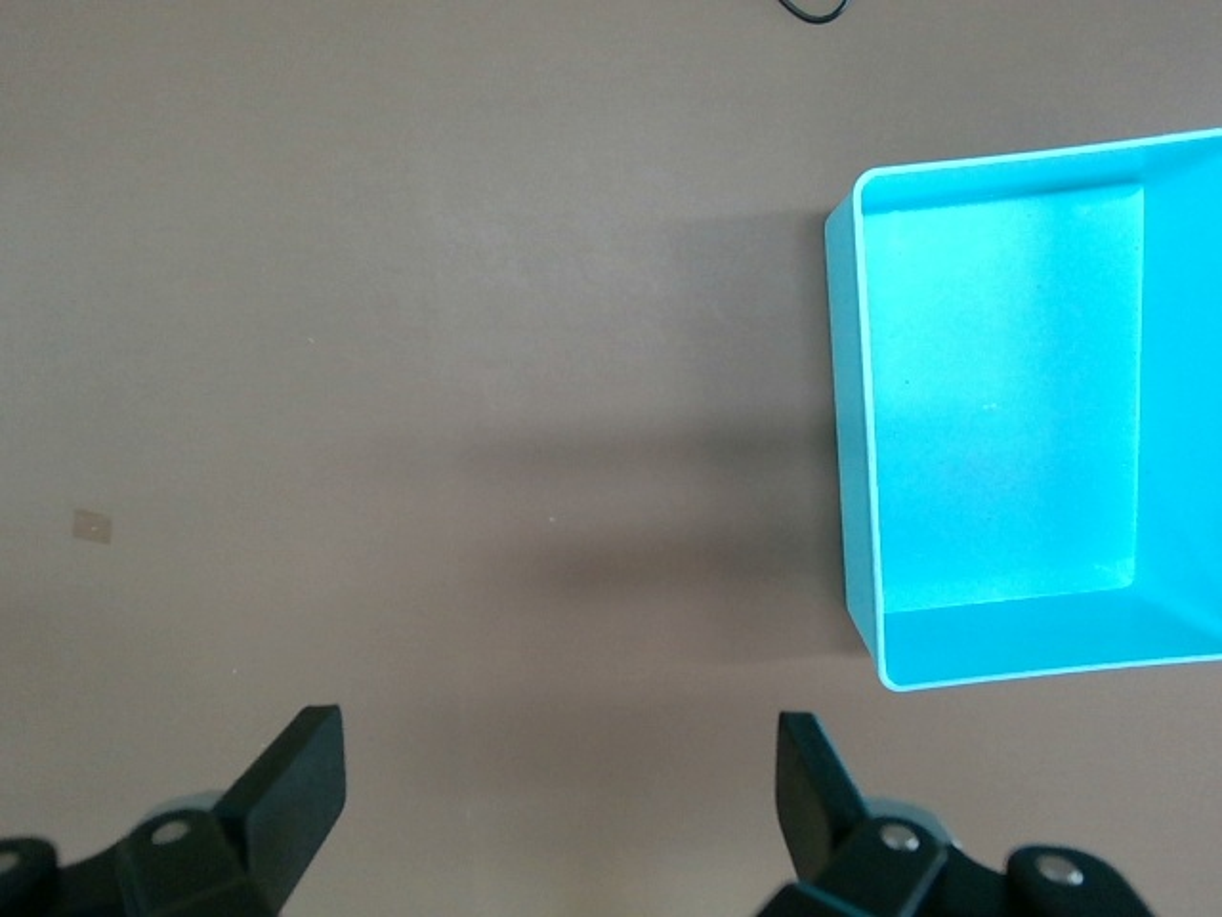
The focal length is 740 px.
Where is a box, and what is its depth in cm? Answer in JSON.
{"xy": [1032, 432], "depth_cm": 54.1}
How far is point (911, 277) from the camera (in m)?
0.52
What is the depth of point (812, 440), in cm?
54.6
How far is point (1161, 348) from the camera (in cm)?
51.2
